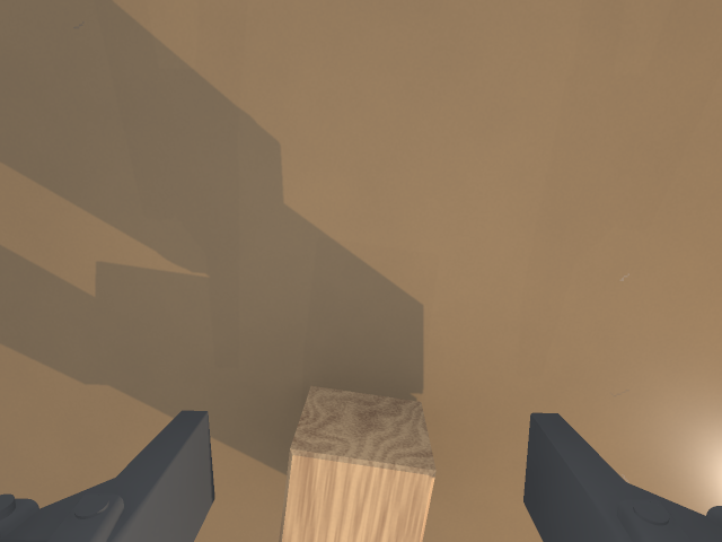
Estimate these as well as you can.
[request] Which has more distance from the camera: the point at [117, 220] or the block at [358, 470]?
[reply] the point at [117, 220]
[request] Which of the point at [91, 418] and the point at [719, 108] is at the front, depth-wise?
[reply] the point at [719, 108]
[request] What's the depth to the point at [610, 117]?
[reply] about 10.3 centimeters
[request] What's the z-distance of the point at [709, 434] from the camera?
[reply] about 11.7 centimeters
